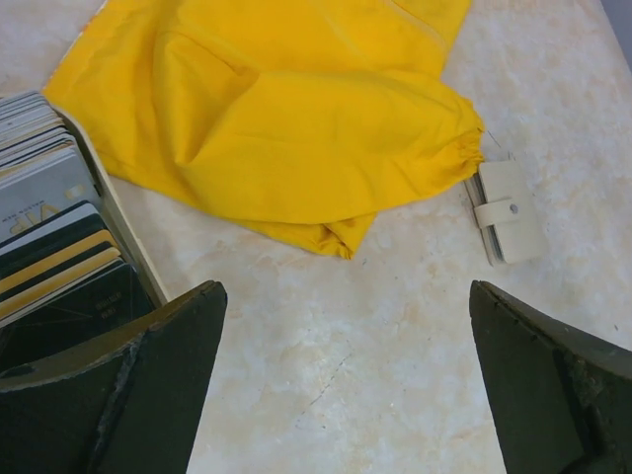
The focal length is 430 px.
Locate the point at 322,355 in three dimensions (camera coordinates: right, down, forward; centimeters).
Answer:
(0.5, 9.1, 32.9)

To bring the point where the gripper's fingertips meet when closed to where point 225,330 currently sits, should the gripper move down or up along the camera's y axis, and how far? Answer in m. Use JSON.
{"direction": "down", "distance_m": 0.047}

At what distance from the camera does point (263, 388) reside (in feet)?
1.004

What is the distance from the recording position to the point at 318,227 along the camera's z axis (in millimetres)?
336

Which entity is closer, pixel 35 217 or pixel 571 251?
pixel 35 217

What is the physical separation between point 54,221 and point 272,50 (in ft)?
0.682

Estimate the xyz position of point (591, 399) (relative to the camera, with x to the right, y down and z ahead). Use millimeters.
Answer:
(49, 29, 73)

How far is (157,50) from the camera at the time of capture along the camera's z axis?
297 mm

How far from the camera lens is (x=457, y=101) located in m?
0.396

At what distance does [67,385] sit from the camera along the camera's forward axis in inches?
2.75

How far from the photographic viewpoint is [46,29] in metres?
0.315

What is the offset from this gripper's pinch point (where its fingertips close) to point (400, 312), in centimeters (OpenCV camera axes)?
(6.3, 4.6, 21.6)

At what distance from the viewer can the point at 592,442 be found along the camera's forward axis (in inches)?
2.84

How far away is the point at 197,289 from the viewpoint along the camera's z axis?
0.454ft

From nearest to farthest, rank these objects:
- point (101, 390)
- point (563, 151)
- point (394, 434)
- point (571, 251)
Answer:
1. point (101, 390)
2. point (394, 434)
3. point (571, 251)
4. point (563, 151)

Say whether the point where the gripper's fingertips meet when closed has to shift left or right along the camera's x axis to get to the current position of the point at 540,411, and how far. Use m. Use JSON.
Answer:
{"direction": "right", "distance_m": 0.040}

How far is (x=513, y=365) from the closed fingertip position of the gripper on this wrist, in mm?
60

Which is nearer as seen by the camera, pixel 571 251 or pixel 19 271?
pixel 19 271

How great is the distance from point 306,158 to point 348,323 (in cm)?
13.7

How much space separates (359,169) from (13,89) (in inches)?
9.56

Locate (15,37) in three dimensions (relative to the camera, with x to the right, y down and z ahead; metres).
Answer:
(-0.207, -0.138, 0.306)

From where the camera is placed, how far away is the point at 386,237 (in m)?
0.379

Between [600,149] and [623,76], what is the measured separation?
0.183 m

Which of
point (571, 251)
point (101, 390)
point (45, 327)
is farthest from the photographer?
point (571, 251)

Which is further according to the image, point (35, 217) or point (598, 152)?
point (598, 152)

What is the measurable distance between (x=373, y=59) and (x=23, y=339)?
0.353 m

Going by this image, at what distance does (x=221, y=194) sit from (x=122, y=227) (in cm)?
6.3
